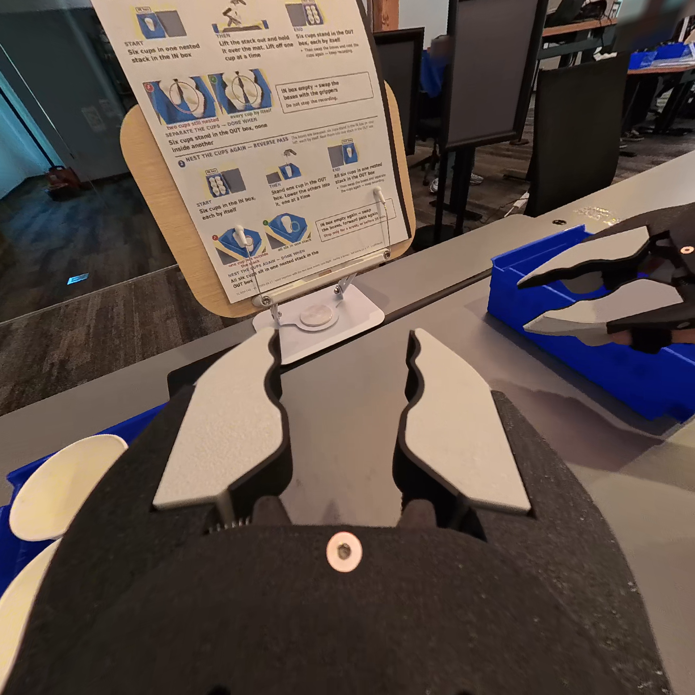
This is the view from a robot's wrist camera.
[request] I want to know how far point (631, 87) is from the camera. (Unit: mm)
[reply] 2996
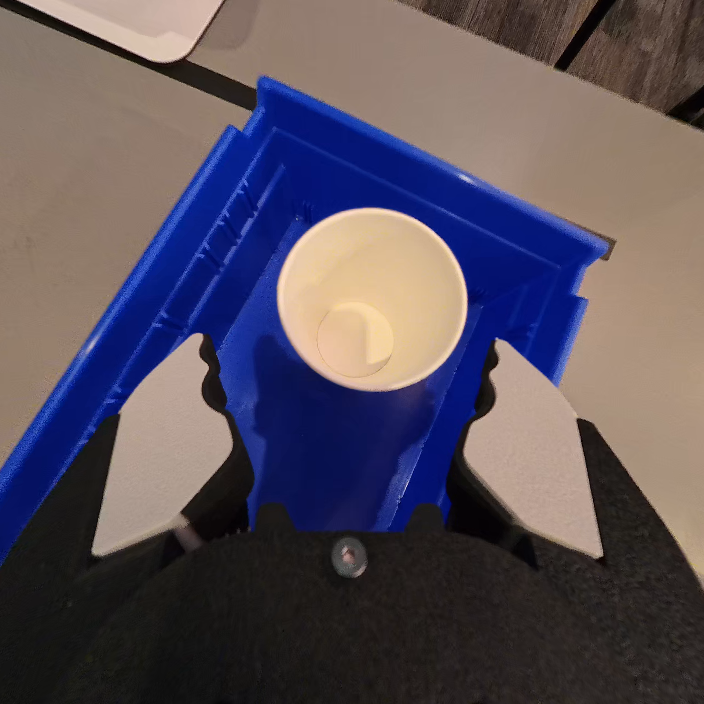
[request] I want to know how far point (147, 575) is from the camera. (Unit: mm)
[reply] 49
